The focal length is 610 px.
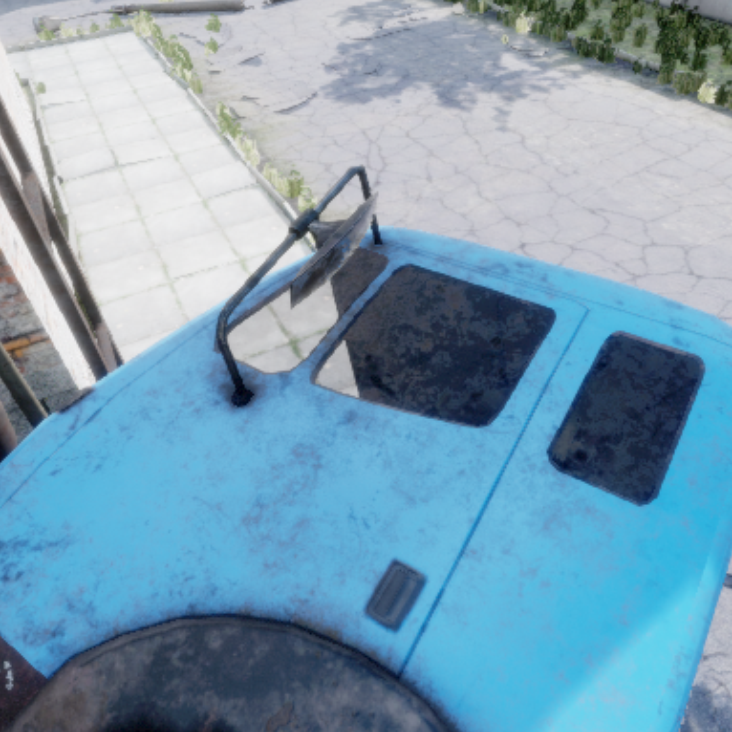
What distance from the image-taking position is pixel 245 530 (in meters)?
1.97

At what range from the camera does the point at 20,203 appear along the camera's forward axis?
262 centimetres

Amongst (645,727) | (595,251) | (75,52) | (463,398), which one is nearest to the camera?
(645,727)

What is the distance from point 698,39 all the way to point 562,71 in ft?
11.5

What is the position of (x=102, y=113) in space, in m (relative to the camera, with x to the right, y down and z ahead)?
(-5.59, -5.37, 13.09)

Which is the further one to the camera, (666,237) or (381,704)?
(666,237)

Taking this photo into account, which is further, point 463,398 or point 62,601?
point 463,398

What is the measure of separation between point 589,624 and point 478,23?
17713 millimetres

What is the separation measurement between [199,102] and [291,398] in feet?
40.7

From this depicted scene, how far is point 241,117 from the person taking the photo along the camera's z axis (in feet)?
40.8

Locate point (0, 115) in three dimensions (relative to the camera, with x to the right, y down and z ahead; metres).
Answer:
(-1.92, -1.32, 3.25)

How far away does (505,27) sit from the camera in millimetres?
15805

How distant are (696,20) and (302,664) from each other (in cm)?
1798

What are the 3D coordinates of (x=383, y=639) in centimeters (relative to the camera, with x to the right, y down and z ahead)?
(5, 76, 170)

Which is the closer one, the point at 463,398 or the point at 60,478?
the point at 60,478

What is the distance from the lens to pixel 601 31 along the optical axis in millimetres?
14480

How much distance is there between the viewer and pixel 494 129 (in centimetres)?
1134

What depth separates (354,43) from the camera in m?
15.6

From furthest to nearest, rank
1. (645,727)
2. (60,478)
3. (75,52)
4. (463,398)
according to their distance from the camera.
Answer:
(75,52) > (463,398) > (60,478) > (645,727)

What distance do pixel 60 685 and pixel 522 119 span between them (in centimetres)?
1197

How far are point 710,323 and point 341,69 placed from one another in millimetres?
13833

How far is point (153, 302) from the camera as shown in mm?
8086

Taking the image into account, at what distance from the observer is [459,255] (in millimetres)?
2650
